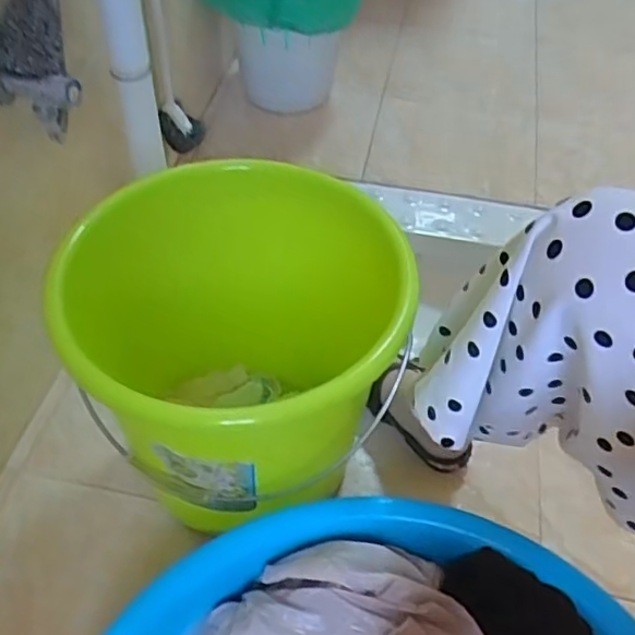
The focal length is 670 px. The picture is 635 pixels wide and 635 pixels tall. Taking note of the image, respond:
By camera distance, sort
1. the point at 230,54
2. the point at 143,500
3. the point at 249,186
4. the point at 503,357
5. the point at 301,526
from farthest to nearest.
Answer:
the point at 230,54 > the point at 143,500 > the point at 249,186 > the point at 301,526 > the point at 503,357

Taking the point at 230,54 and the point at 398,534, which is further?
the point at 230,54

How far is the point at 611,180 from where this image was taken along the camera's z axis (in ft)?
4.292

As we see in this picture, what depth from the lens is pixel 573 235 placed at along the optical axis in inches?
15.56

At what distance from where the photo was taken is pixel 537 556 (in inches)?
21.90

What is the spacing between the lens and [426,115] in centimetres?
127.5

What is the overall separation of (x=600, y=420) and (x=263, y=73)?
96.2cm

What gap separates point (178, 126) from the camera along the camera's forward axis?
106.1 cm

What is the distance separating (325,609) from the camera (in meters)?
0.526

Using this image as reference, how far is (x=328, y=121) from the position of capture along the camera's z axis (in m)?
1.221

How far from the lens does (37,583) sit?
69.6 cm

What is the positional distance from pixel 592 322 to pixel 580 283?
2.5 cm

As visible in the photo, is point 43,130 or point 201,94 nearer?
point 43,130

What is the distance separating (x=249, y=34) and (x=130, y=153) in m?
0.372

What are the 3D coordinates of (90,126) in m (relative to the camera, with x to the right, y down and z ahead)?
(-0.292, -0.246, 0.855)

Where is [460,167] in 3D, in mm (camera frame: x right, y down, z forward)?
(272, -285, 1265)

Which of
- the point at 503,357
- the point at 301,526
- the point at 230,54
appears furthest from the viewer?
the point at 230,54

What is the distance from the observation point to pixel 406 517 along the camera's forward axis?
579mm

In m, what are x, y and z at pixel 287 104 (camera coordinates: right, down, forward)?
(-0.057, -0.405, 1.267)

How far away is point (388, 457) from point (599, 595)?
0.300 m

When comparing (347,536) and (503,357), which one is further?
(347,536)

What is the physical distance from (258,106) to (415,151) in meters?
0.311

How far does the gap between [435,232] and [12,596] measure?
78.1 cm
